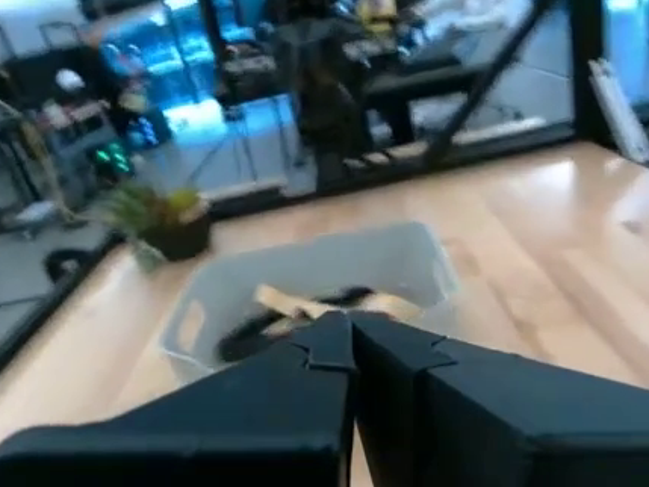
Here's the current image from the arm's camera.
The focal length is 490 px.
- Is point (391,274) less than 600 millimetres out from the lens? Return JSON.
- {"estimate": true}
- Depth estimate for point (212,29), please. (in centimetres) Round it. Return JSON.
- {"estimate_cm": 121}
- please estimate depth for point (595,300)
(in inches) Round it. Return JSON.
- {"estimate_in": 15}
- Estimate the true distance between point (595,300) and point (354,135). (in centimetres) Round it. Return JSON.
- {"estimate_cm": 45}
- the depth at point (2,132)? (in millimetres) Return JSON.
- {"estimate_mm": 3947}
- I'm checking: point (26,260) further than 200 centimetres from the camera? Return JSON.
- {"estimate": true}
